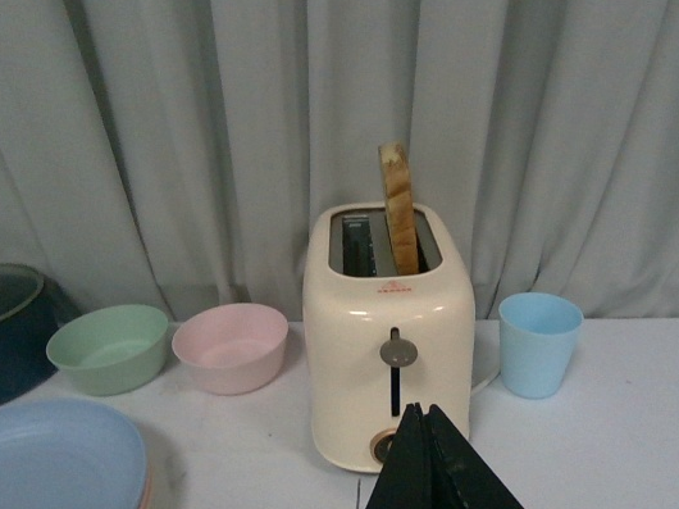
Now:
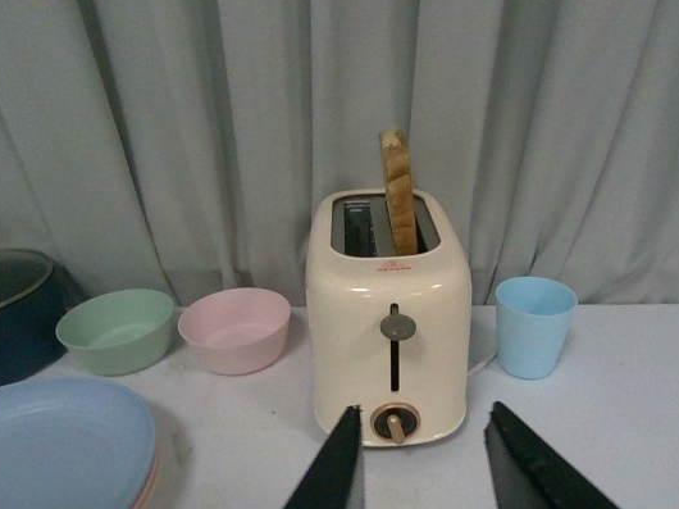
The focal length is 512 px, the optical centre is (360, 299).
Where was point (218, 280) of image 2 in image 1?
[214, 294]
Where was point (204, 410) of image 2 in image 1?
[198, 432]
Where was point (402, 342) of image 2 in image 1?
[403, 369]
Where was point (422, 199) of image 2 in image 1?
[422, 213]
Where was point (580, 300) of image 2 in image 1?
[586, 315]
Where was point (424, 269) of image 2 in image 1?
[426, 291]
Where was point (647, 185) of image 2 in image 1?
[654, 197]
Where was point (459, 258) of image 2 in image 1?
[461, 278]
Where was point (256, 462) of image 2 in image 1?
[252, 488]
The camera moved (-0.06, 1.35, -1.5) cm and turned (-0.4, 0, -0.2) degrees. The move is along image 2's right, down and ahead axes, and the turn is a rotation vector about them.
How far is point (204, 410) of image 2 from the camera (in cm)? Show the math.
Match in image 1: (198, 432)
Lens distortion: small
Without the rotation = (198, 432) rotated by (0.4, 0, 0.2) degrees = (198, 428)
Disparity in y = 428 − 410 = 18 px
Pixels from centre = 428 − 299 = 129 px
Depth = (focal length × move down − pixels from centre × move ahead) ÷ disparity = (512 × 1.35 − 129 × (-1.5)) ÷ 18 = (691.2 − (-193.5)) ÷ 18 = 884.7 ÷ 18 = 49.2 cm
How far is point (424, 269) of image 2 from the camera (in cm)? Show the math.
Match in image 1: (426, 291)
Lens distortion: small
Without the rotation = (426, 291) rotated by (0.4, 0, 0.2) degrees = (426, 288)
Disparity in y = 288 − 269 = 19 px
Pixels from centre = 288 − 299 = -11 px
Depth = (focal length × move down − pixels from centre × move ahead) ÷ disparity = (512 × 1.35 − (-11) × (-1.5)) ÷ 19 = (691.2 − 16.5) ÷ 19 = 674.7 ÷ 19 = 35.5 cm
